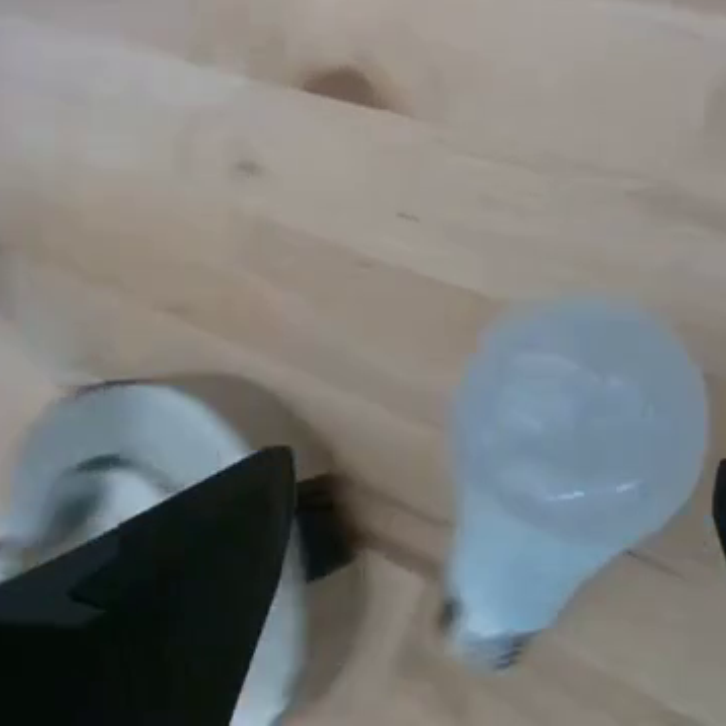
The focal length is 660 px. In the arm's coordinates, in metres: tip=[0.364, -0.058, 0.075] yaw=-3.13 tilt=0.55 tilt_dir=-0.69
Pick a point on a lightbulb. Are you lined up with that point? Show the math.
Lightbulb: at (576, 453)
Spot straight below the gripper: (560, 450)
Error right in the picture ≈ 0.003 m
Error up in the picture ≈ 0.000 m
Picture right, in the arm's axes = (cos(yaw), sin(yaw)) = (cos(-3.13), sin(-3.13)) = (-1.000, -0.012)
Picture up, in the arm's axes = (-sin(yaw), cos(yaw)) = (0.012, -1.000)
Move = error right × picture right + error up × picture up = 0.003 × (-1.000, -0.012) + 0.000 × (0.012, -1.000) = (-0.003, 0.000) m
Target = tip + move = (0.364, -0.058) + (-0.003, 0.000) = (0.361, -0.058) m
Distance to move = √((-0.003)² + 0.000²) = 0.003 m
Lined up (within 0.02 m)? 0.003 < 0.02, so yes
